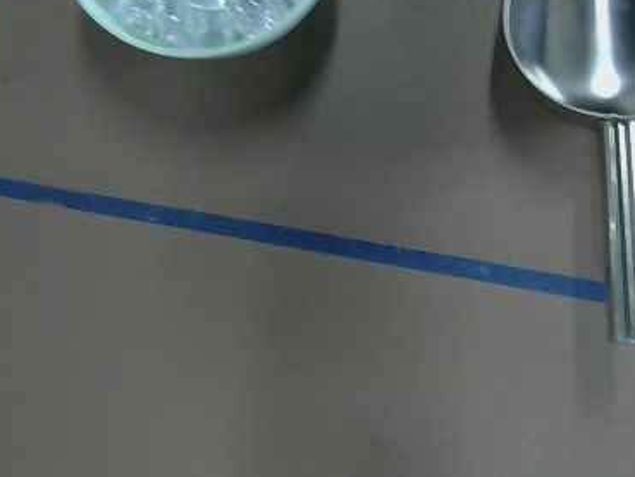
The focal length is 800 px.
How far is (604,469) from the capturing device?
1.243ft

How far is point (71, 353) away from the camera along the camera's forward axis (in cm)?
42.1

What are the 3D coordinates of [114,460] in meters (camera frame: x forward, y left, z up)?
(0.416, 0.102, -0.112)

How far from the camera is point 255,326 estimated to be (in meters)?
0.406

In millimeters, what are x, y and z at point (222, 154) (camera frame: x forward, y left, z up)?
(411, 48, 43)

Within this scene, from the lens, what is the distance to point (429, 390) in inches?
15.45

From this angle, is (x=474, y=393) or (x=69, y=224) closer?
(x=474, y=393)

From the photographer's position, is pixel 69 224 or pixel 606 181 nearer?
pixel 606 181

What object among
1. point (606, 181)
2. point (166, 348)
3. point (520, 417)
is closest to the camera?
point (606, 181)

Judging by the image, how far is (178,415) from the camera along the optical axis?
412mm

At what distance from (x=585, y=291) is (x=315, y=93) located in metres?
0.167

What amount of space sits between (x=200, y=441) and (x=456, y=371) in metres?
0.133

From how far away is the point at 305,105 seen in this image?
40.5cm

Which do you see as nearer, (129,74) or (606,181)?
(606,181)

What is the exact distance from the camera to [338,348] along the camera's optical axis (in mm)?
400

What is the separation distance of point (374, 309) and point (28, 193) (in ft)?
0.625

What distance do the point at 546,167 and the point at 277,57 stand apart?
147mm

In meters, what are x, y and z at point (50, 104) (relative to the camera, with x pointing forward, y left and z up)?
(0.425, 0.140, 0.071)

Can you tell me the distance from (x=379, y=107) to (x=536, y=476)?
19.6 centimetres

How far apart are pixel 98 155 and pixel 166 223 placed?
5.0 centimetres

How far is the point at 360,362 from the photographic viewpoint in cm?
39.8

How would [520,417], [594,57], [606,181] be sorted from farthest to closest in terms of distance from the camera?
[520,417] > [594,57] > [606,181]

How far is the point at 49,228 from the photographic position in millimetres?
424
